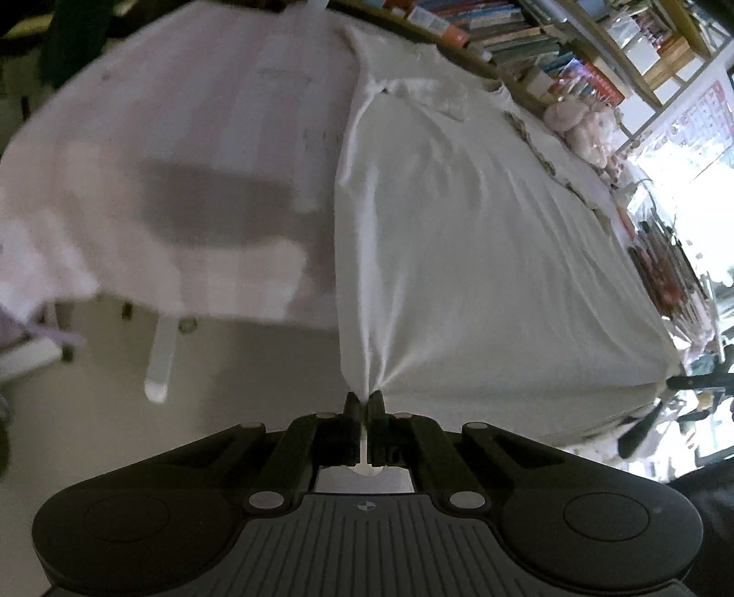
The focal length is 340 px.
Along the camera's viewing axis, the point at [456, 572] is 41 millimeters out.
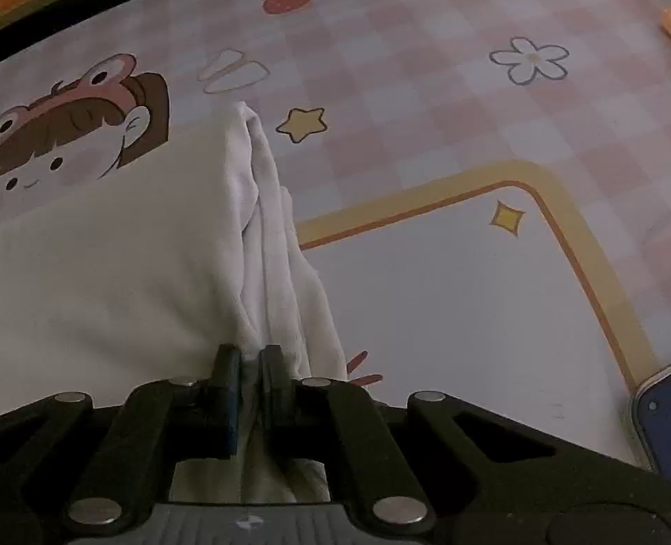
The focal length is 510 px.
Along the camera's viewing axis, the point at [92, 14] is 425 millimeters out.
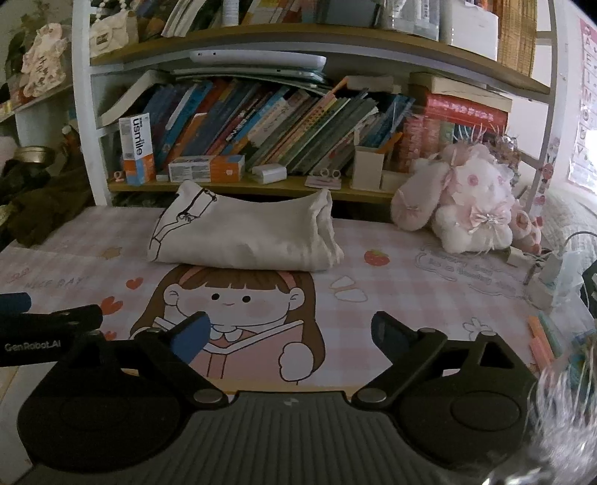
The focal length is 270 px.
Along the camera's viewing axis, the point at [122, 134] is 442 millimeters out.
